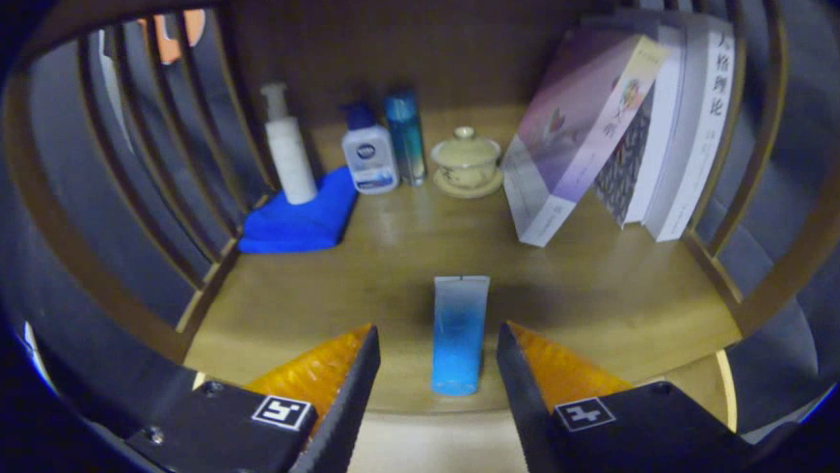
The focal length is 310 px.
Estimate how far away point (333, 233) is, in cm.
32.7
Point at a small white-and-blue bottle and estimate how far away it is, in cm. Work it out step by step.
Location: (367, 153)
Edges: (343, 153), (392, 143)
Span in pixels = sqrt((392 - 343)**2 + (153 - 143)**2) = 50 px
Actual span ~ 6.1 cm
Distance = focal length * actual span / span in pixels = 310 * 6.1 / 50 = 37.8 cm
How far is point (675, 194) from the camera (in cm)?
23.7
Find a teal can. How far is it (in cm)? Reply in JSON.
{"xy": [406, 133], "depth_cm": 36.9}
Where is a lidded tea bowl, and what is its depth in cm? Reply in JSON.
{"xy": [467, 161], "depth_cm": 34.1}
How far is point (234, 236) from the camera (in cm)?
32.1
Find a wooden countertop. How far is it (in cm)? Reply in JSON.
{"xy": [610, 310], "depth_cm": 22.0}
